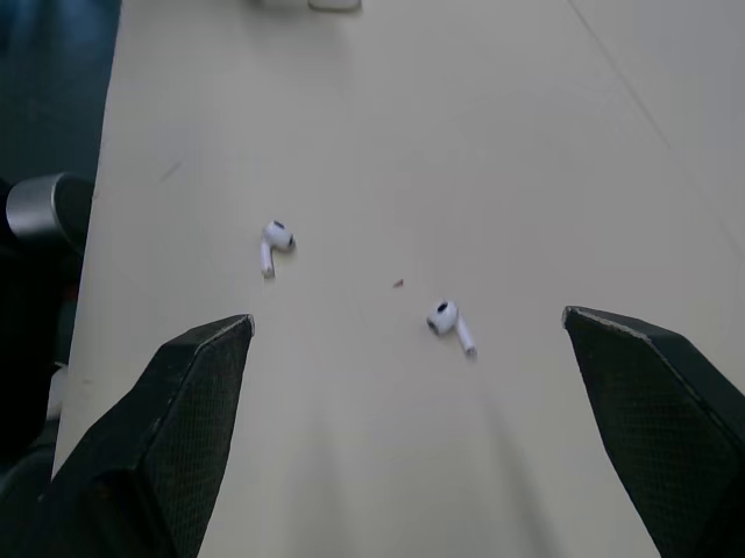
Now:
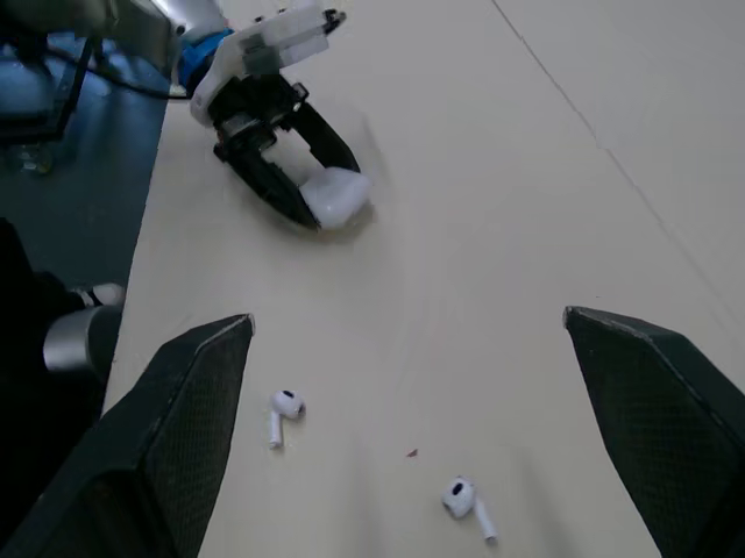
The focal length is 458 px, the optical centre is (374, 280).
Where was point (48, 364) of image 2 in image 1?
[10, 225]
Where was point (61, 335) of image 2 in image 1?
[22, 199]
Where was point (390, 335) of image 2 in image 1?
[376, 185]
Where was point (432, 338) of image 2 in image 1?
[416, 191]
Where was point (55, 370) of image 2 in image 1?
[18, 232]
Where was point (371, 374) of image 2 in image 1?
[358, 219]
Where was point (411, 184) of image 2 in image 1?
[397, 51]
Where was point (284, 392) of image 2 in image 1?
[273, 226]
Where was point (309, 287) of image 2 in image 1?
[294, 139]
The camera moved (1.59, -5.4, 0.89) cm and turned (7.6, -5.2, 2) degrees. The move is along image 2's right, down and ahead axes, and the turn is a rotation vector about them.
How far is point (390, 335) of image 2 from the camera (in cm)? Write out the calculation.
Match in image 1: (376, 185)
Lens distortion: small
Without the rotation = (376, 185) rotated by (-7.6, 5.2, -2) degrees = (415, 246)
Parallax in y = 246 - 335 = -89 px
Pixels from centre = 246 - 280 = -34 px
Depth = (focal length * move down - pixels from centre * move ahead) / parallax = (458 * (-5.4) - (-34) * 0.89) / (-89) = (-2473.2 - (-30.26)) / (-89) = -2442.94 / (-89) = 27.4 cm
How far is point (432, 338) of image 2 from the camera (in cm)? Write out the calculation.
Match in image 1: (416, 191)
Lens distortion: small
Without the rotation = (416, 191) rotated by (-7.6, 5.2, -2) degrees = (455, 250)
Parallax in y = 250 - 338 = -88 px
Pixels from centre = 250 - 280 = -30 px
Depth = (focal length * move down - pixels from centre * move ahead) / parallax = (458 * (-5.4) - (-30) * 0.89) / (-88) = (-2473.2 - (-26.7)) / (-88) = -2446.5 / (-88) = 27.8 cm
